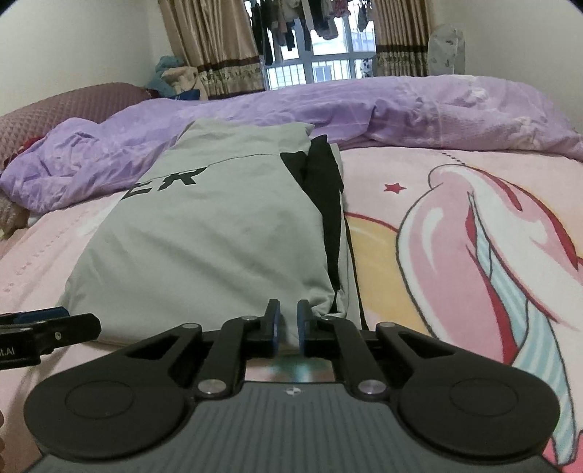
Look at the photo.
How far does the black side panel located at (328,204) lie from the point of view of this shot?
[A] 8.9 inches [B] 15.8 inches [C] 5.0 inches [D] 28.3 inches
[A]
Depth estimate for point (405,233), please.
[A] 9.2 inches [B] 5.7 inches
[A]
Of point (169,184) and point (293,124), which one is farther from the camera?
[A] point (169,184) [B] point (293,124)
[B]
